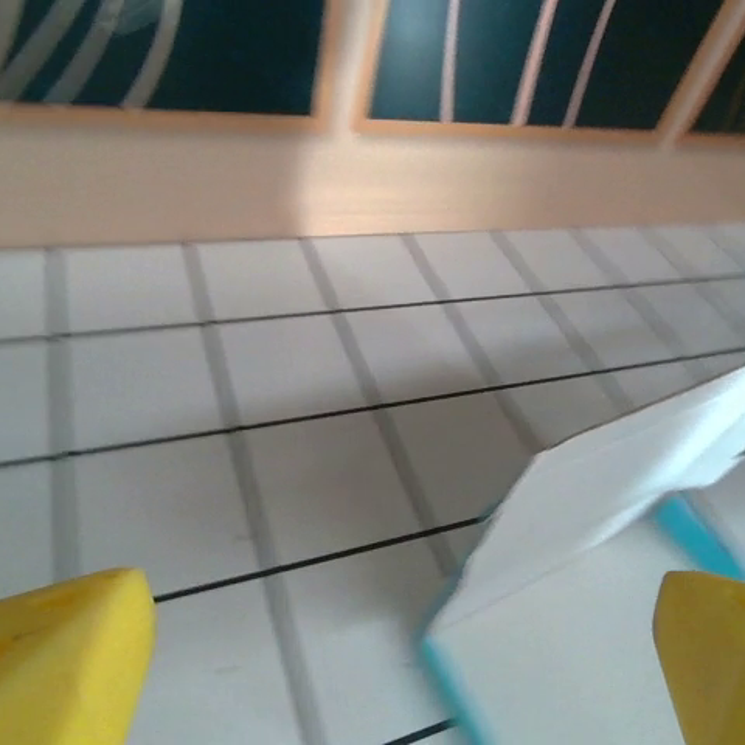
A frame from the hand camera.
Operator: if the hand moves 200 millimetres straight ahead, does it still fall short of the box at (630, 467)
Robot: no
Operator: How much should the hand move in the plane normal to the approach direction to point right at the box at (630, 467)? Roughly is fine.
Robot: right: 10 centimetres, down: 9 centimetres
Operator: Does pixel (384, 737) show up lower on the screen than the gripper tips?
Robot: yes
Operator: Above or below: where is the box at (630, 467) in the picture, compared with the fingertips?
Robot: above
